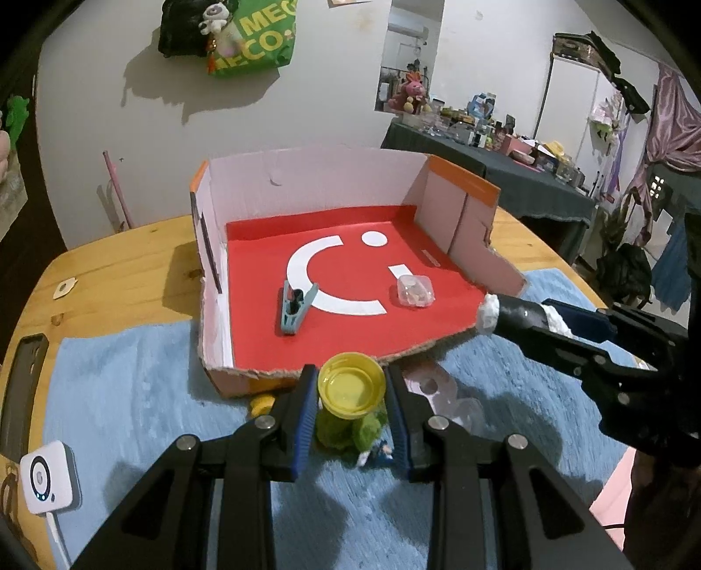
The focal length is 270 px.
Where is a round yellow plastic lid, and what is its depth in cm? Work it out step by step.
Location: (351, 380)
Endpoints: (351, 352), (351, 419)
Apparent size = 419 - 352 = 67 px
True size ~ 3.0 cm
Distance from the camera = focal length * true size / apparent size = 270 * 3.0 / 67 = 12.1 cm
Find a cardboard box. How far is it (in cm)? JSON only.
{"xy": [239, 194], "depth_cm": 26.7}
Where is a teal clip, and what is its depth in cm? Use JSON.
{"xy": [295, 303], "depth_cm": 22.5}
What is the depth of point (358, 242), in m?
0.325
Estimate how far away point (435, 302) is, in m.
0.258
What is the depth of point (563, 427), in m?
0.166
